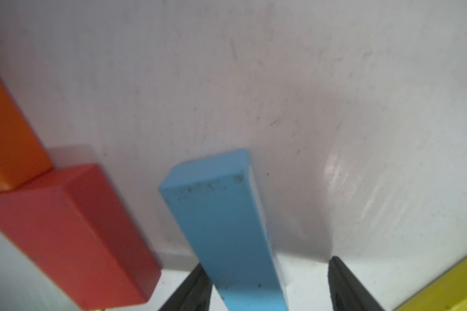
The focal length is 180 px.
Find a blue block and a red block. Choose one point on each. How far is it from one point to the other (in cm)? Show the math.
Blue block: pixel (219, 217), depth: about 6.5 cm
Red block: pixel (67, 232), depth: about 6.4 cm
Difference across the image: about 5.3 cm
Depth difference = 6.5 - 6.4 = 0.1 cm
Total distance = sqrt(difference across the image^2 + depth difference^2) = sqrt(5.3^2 + 0.1^2) = 5.3 cm
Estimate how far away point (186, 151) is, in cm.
6.7
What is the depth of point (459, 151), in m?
0.07
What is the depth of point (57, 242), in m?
0.07
